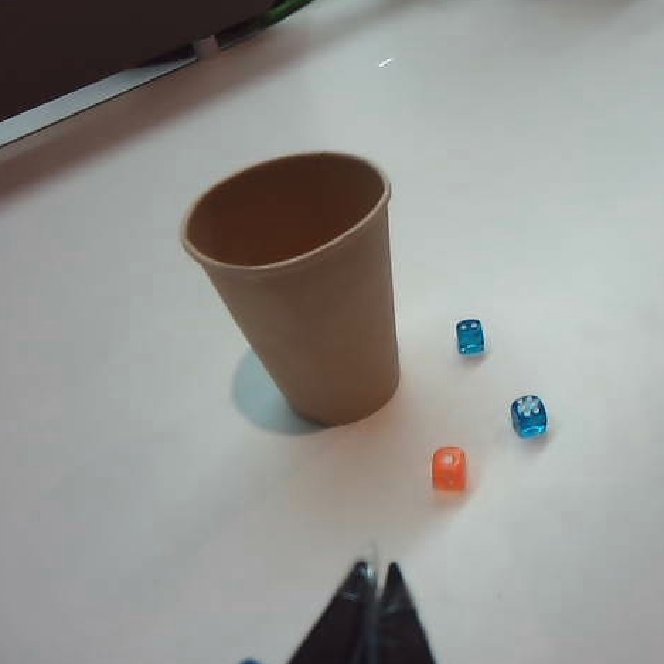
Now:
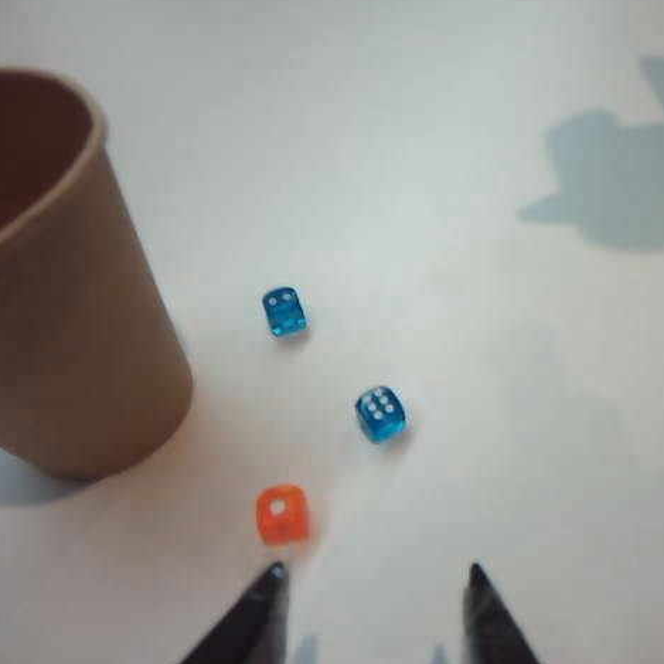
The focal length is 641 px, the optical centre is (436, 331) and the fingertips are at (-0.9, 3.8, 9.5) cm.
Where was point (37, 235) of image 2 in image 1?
[327, 258]
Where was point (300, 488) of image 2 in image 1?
[464, 453]
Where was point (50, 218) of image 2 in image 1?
[340, 248]
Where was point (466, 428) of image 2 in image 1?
[595, 439]
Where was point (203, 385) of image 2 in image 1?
[405, 378]
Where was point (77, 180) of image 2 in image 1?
[365, 225]
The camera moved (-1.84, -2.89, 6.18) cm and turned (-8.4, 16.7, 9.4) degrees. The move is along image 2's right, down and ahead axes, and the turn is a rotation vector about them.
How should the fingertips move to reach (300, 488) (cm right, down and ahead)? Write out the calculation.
Match in image 1: (464, 453)
Lens distortion: small
With the camera's turn undone = (464, 453) rotated by (8.4, -16.7, -9.4) degrees = (288, 369)
Parallax in y = 369 - 488 = -119 px
Pixels from centre = 369 - 331 = 38 px
Depth = (focal length * move down - pixels from centre * move ahead) / parallax = (641 * (-2.89) - 38 * 6.18) / (-119) = (-1852.49 - 234.84) / (-119) = -2087.33 / (-119) = 17.5 cm
Right of the camera = (x - centre x) * depth / focal length = (300 - 436) * 17.5 / 641 = -3.7 cm
Down from the camera = (y - centre y) * depth / focal length = (488 - 331) * 17.5 / 641 = 4.3 cm
From the fingertips = (right, down, depth) - fingertips = (-3.7, 4.3, 17.5) - (-0.9, 3.8, 9.5) = (-2.8, 0.5, 8.0) cm
Between the fingers? no
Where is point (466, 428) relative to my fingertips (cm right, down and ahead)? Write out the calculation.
Match in image 1: (595, 439)
Lens distortion: small
With the camera's turn undone = (595, 439) rotated by (8.4, -16.7, -9.4) degrees = (412, 331)
Parallax in y = 331 - 428 = -97 px
Pixels from centre = 331 - 331 = 0 px
Depth = (focal length * move down - pixels from centre * move ahead) / parallax = (641 * (-2.89) - 0 * 6.18) / (-97) = (-1852.49 - 0) / (-97) = -1852.49 / (-97) = 19.1 cm
Right of the camera = (x - centre x) * depth / focal length = (466 - 436) * 19.1 / 641 = 0.9 cm
Down from the camera = (y - centre y) * depth / focal length = (428 - 331) * 19.1 / 641 = 2.9 cm
From the fingertips = (right, down, depth) - fingertips = (0.9, 2.9, 19.1) - (-0.9, 3.8, 9.5) = (1.8, -0.9, 9.6) cm
Between the fingers? no
